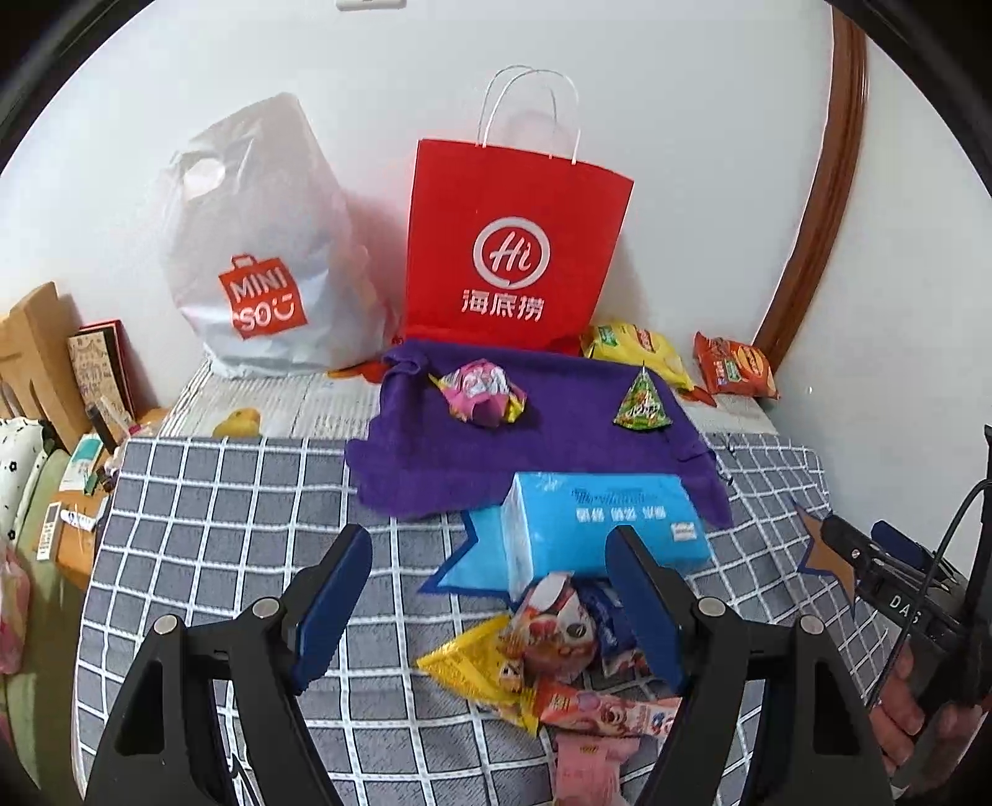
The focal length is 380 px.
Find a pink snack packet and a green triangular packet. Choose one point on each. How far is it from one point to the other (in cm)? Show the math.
Pink snack packet: pixel (481, 391), depth ≈ 33.0 cm
Green triangular packet: pixel (645, 400), depth ≈ 41.4 cm
Difference in the image plane ≈ 18.7 cm
Depth difference = 41.4 - 33.0 = 8.4 cm
Straight-line distance = sqrt(difference in the image plane^2 + depth difference^2) = sqrt(18.7^2 + 8.4^2) = 20.5 cm
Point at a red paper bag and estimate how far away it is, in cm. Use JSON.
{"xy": [515, 248], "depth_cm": 38.0}
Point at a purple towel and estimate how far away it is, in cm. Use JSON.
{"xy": [472, 453], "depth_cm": 36.6}
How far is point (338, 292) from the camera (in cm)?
35.5
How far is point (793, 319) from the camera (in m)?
0.557
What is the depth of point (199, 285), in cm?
30.4
